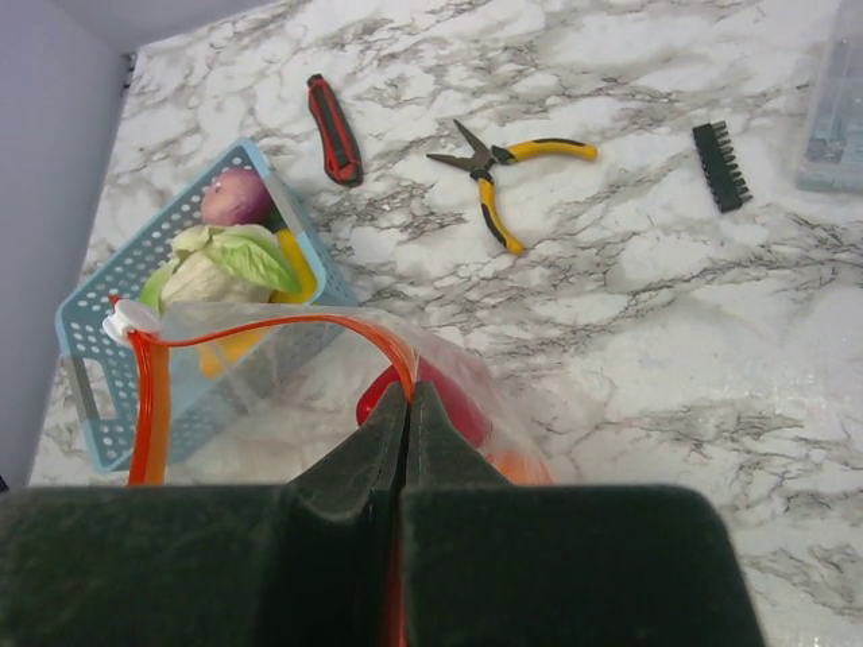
Set the gripper width for the black bit strip: how wide is it? 2.8 cm
Quick check: how far is the blue basket seen at (95, 339) from the red-handled knife seen at (333, 128)? 34.9 cm
What is the distance between the camera and the white cauliflower? 41.1 cm
Depth of the black bit strip from the viewer? 41.3 cm
